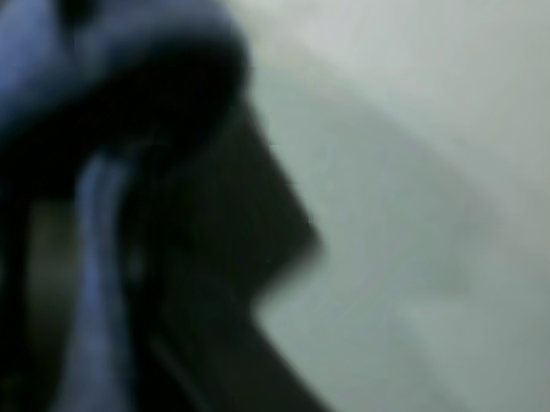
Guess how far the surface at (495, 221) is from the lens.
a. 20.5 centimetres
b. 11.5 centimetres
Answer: b. 11.5 centimetres
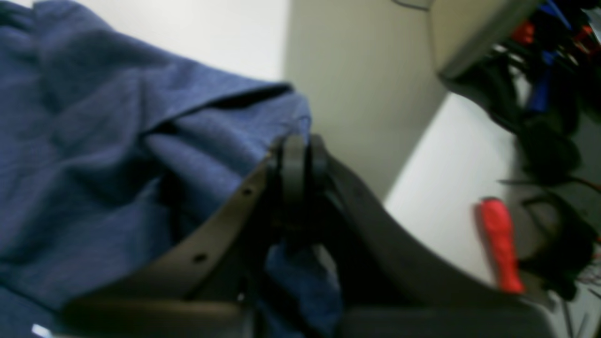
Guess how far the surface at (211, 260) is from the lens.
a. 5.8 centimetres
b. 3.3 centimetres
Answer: a. 5.8 centimetres
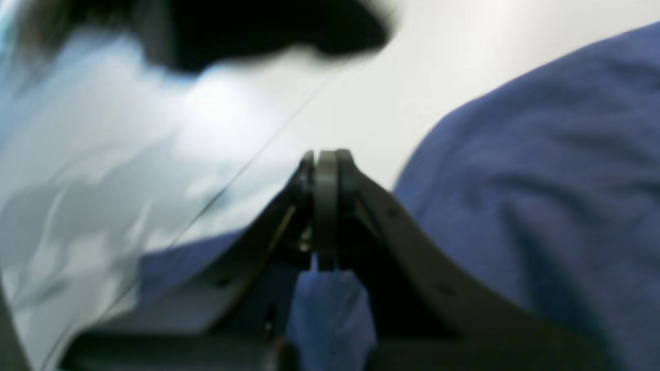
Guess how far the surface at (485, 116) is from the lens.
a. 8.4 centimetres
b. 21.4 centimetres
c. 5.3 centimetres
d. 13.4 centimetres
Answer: b. 21.4 centimetres
